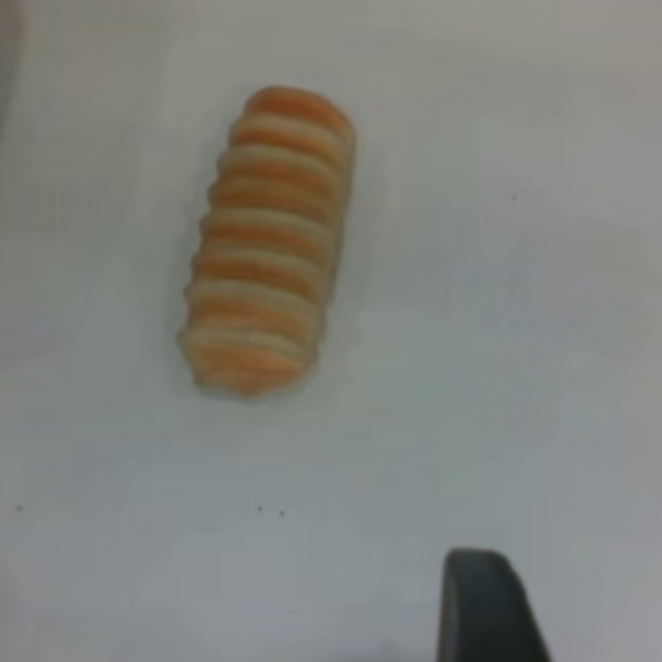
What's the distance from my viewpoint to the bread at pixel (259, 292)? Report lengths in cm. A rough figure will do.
40 cm

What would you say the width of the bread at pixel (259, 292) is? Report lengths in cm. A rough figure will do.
6 cm

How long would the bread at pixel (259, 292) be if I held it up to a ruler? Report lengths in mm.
140 mm

